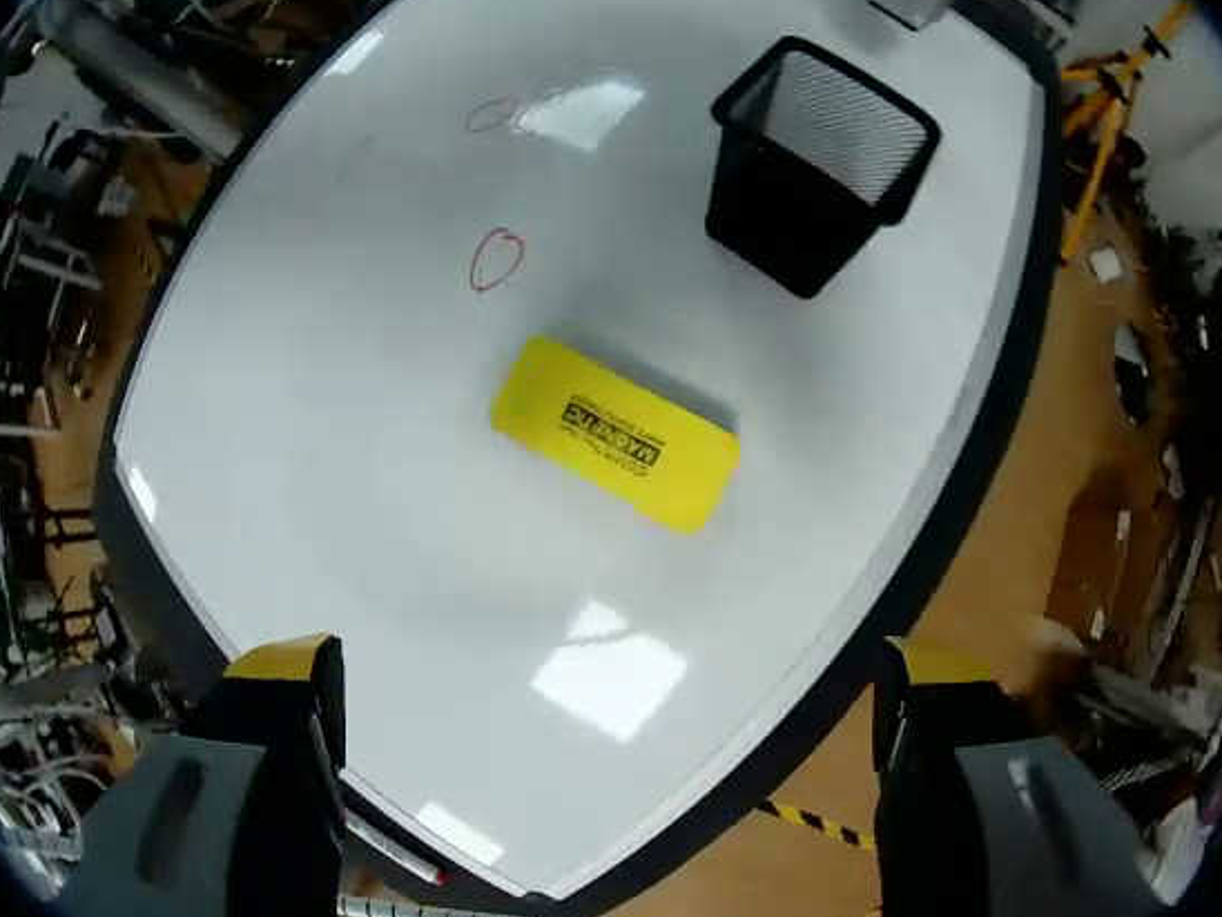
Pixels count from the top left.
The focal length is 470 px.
What is the maximum extent of the yellow eraser in meters? Just the number.

0.107

distance from camera to the yellow eraser in meters? Just the number.

0.201

Quick one: is the yellow eraser under 0.09 m wide? Write 1 for yes and 0 for no.

1

